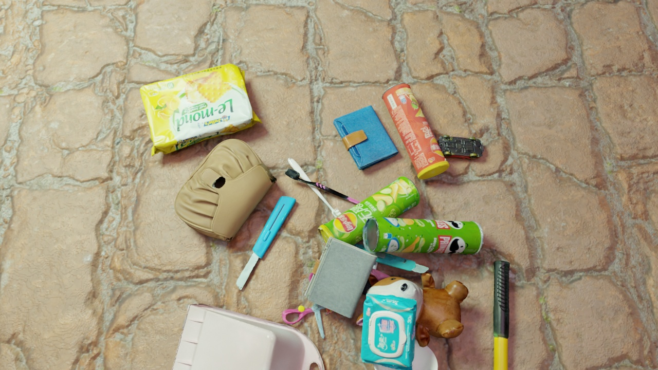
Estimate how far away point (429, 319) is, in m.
0.84
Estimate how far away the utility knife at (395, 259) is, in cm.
94.9
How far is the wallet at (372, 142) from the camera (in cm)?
106.0
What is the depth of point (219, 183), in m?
0.92
